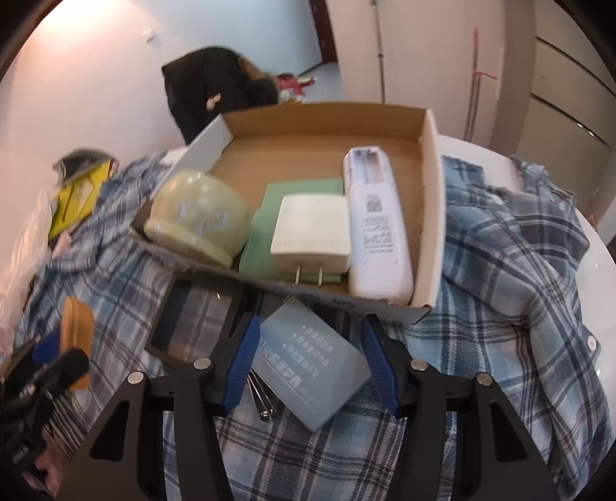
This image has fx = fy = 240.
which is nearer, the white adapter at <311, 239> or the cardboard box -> The white adapter
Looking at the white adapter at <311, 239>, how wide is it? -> ~4.5 cm
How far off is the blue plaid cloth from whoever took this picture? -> ~10.9 cm
